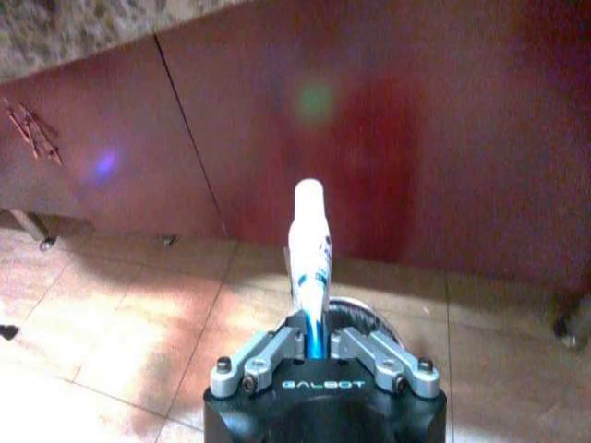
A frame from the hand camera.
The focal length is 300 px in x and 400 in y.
How far away does point (416, 161) sit from the point where this was shot? A rough figure will do.
Answer: 18 inches
How far from the camera would you say point (464, 396) is? A rough figure will do.
Answer: 25 inches
Point (416, 161) and point (50, 386): distance? A rough figure will do.
Answer: 40 inches
Out of point (50, 386) and point (200, 196), which one is the farther away?
Answer: point (50, 386)
Tell me how far into the scene point (308, 137) sits, measured from the camera. A rough figure will do.
Answer: 19 inches
Point (278, 80) or point (416, 346), which one's closer?
Answer: point (278, 80)
